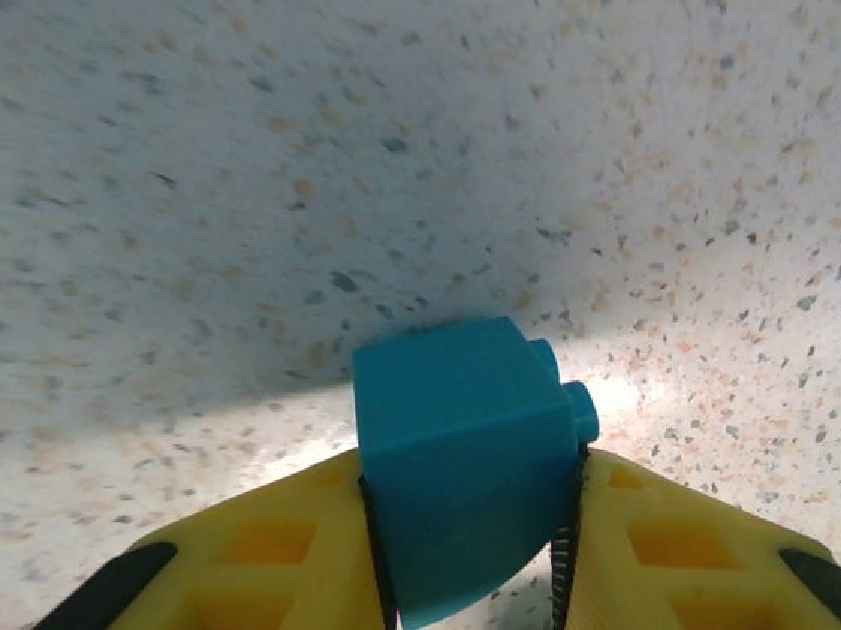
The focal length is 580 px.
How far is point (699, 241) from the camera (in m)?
0.117
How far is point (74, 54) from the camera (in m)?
0.090
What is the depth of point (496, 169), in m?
0.106
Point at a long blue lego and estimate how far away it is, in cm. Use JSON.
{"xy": [472, 428], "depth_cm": 8.1}
